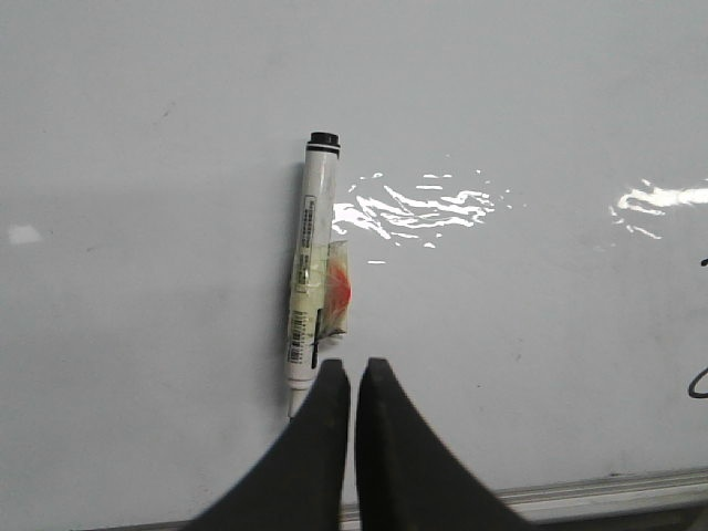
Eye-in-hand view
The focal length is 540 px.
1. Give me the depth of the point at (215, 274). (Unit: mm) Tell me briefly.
From where the picture was taken, the point at (215, 274) is about 261 mm away.
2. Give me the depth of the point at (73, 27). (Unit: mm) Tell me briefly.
From where the picture was taken, the point at (73, 27) is about 240 mm away.
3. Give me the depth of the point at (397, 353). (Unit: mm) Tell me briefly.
From where the picture was taken, the point at (397, 353) is about 278 mm away.
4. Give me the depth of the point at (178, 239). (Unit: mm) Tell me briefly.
From where the picture was taken, the point at (178, 239) is about 257 mm away.
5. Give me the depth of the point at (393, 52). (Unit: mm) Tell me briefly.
From where the picture was taken, the point at (393, 52) is about 263 mm away.
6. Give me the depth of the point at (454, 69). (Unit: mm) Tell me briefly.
From where the picture was taken, the point at (454, 69) is about 268 mm away.
